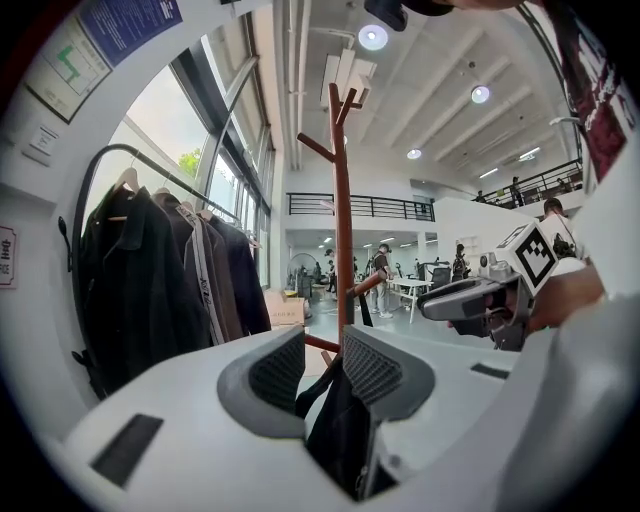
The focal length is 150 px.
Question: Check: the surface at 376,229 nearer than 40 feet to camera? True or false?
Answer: true

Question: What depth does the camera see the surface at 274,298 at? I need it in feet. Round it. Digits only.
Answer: 9

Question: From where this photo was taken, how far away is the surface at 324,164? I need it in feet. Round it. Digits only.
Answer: 16

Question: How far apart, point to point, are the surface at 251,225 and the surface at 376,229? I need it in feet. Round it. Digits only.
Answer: 14

